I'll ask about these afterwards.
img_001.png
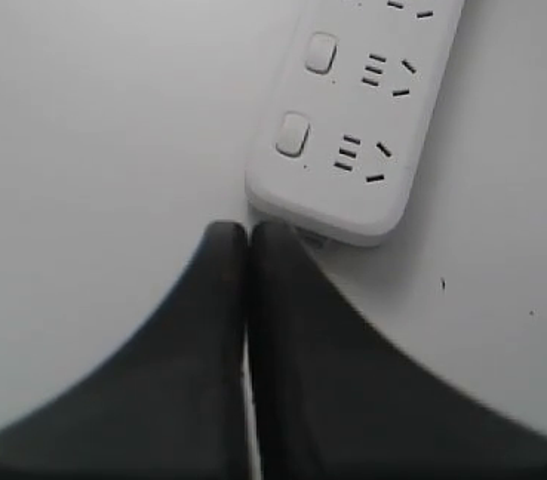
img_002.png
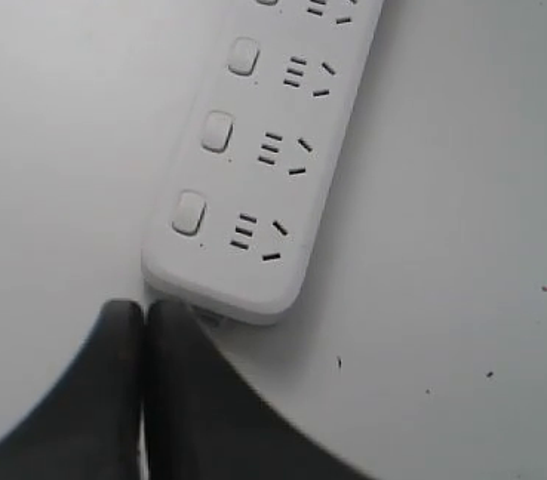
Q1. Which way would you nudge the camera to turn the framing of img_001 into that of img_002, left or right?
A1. right

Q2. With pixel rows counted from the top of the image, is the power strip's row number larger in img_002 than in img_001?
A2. yes

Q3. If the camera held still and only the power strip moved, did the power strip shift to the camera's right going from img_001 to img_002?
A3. no

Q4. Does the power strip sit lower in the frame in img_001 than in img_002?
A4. no

